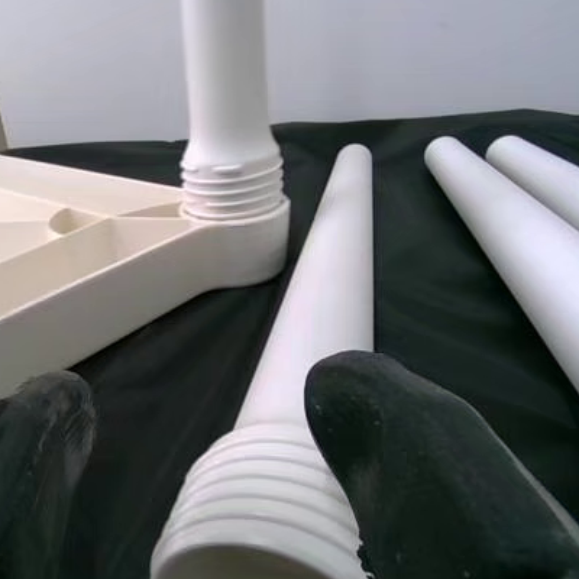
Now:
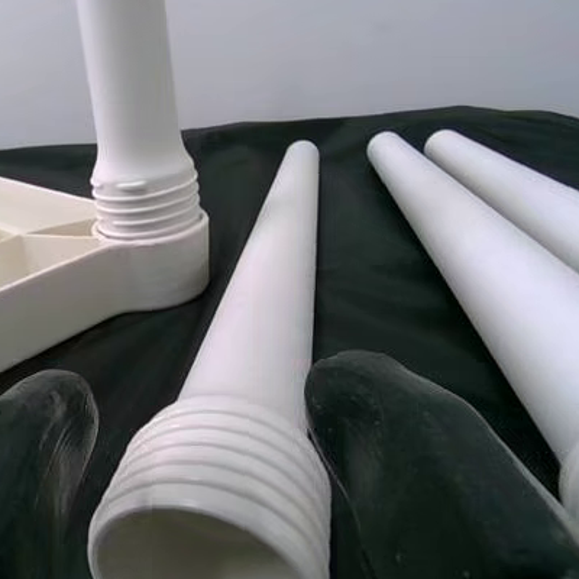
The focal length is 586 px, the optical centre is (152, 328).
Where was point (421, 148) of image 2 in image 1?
[483, 154]
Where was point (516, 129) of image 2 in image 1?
out of view
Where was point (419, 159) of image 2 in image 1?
[479, 165]
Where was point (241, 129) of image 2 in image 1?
[291, 130]
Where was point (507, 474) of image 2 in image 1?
on the gripper
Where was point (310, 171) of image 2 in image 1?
[366, 174]
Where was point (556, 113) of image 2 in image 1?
out of view
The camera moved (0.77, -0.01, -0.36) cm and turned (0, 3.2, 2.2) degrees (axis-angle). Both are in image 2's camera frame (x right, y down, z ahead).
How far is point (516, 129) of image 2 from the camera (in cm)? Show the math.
Same point in image 1: out of view, so can't triangulate
Depth by eye ~ 45.5 cm
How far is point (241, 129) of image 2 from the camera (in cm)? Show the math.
Same point in image 1: (291, 130)
Lens distortion: small
With the camera's turn undone = (291, 130) rotated by (0, -3.2, -2.2) degrees = (249, 128)
Shift in x = 249 - 241 = 8 px, too small to triangulate
Depth by eye ~ 53.5 cm
